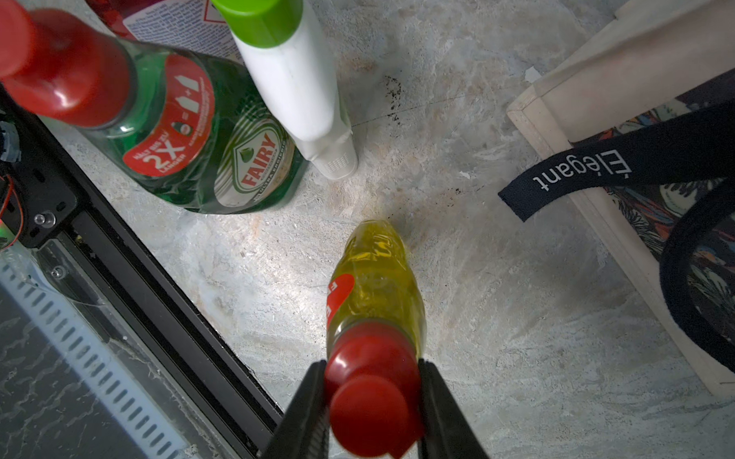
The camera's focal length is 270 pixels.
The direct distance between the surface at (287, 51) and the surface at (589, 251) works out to thirty-two centimetres.
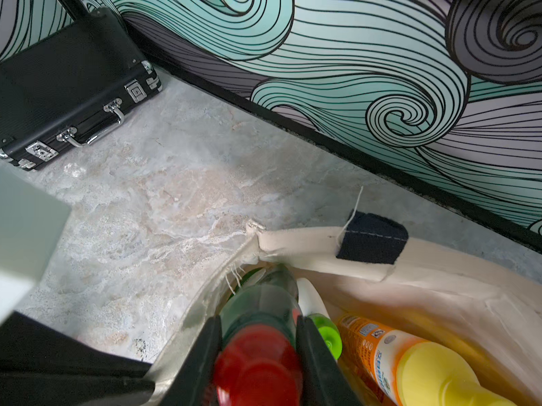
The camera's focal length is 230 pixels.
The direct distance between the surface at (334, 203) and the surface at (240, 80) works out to thirty centimetres.
